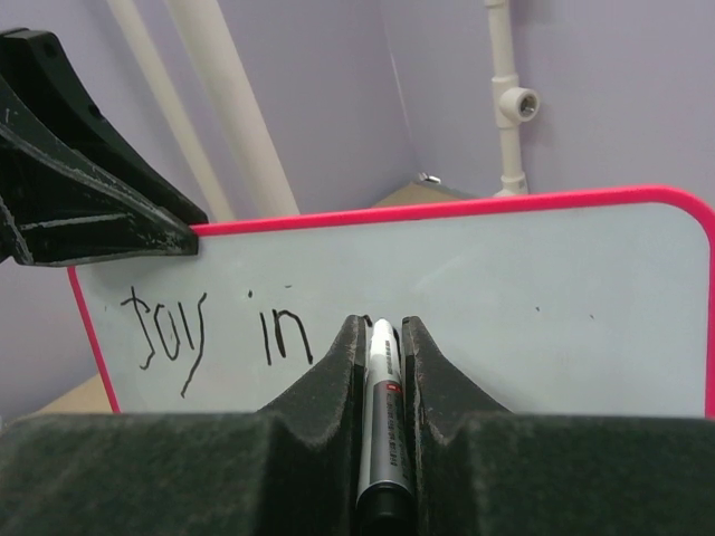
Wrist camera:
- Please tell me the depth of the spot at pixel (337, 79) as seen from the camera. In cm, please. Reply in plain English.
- The estimated depth of the spot at pixel (337, 79) from the camera is 75.7 centimetres.
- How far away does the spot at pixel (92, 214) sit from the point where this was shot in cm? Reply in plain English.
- In this image, the depth of the spot at pixel (92, 214) is roughly 24.6 centimetres.
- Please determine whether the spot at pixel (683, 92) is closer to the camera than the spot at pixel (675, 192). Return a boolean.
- false
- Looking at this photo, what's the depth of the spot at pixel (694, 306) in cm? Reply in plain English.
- By my estimate, the spot at pixel (694, 306) is 17.1 centimetres from the camera.
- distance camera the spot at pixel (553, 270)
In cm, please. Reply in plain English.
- The depth of the spot at pixel (553, 270) is 19.1 centimetres.
